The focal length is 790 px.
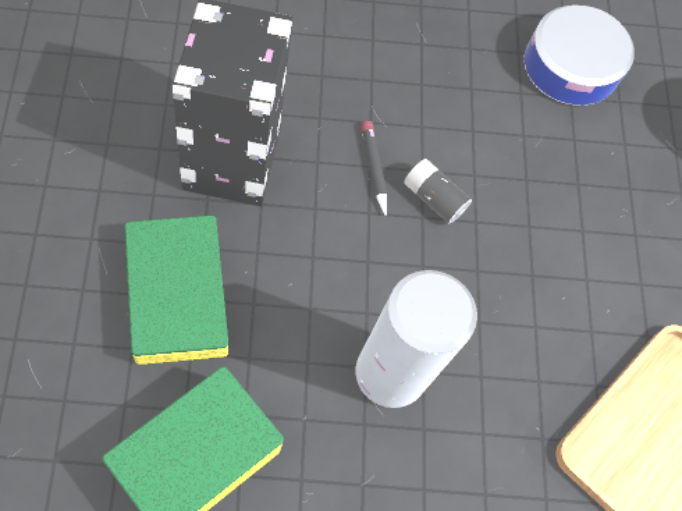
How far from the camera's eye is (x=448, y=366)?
60.2cm

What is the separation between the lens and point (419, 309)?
1.546 feet

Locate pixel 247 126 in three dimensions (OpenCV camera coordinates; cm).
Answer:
(-6.4, -8.8, 54.2)

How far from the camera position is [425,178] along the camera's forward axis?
64.1cm

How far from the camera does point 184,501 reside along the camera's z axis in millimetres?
494

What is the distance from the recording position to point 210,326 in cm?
56.2

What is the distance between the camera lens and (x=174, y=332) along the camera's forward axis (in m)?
0.56

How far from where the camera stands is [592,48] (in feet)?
2.32

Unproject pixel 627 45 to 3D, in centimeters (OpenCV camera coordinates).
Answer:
(24.0, -17.6, 71.2)

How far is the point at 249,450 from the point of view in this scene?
514 mm

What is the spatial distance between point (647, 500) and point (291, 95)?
0.42 meters

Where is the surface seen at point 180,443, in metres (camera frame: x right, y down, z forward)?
(-0.106, 0.124, 0.510)

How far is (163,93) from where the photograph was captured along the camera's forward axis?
0.67 meters
